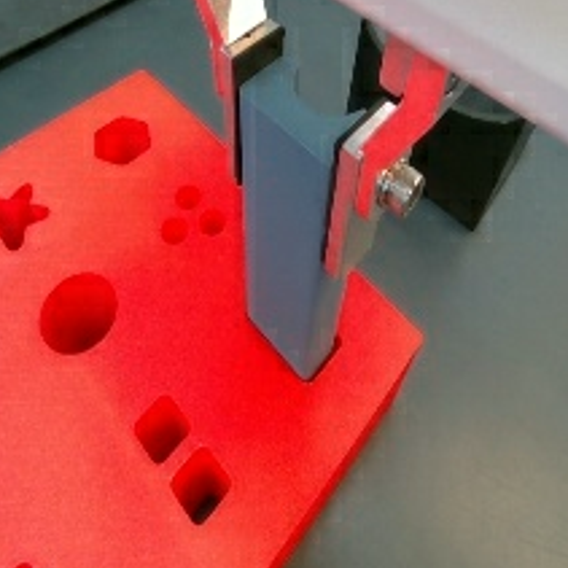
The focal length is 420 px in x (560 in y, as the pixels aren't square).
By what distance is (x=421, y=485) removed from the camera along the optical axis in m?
0.218

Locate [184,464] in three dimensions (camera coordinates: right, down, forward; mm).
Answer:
(-39, 54, 165)

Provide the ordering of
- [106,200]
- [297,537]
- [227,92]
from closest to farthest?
[227,92], [297,537], [106,200]

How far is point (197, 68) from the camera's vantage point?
374 mm

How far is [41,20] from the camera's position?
0.368 meters

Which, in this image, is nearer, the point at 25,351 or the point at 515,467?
the point at 25,351

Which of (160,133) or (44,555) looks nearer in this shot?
(44,555)

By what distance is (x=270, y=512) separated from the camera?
0.159 meters

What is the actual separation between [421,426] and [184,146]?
18.1 centimetres

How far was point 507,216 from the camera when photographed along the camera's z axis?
0.316 meters

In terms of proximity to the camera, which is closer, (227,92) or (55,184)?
(227,92)

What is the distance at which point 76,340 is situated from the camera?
8.63 inches

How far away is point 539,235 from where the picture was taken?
309 millimetres

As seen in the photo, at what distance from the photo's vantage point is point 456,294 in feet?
0.913

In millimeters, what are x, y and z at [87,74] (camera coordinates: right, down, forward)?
(-171, -137, 359)

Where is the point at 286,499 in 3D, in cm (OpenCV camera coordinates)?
(0.1, 6.2, 16.2)

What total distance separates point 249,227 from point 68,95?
0.274 m

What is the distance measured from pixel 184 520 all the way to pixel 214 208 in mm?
122

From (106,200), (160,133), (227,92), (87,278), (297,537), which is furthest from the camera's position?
(160,133)

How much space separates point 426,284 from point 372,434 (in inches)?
3.63

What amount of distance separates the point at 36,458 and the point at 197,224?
4.35 inches

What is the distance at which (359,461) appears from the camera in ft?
0.726

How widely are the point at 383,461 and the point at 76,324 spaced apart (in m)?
0.170
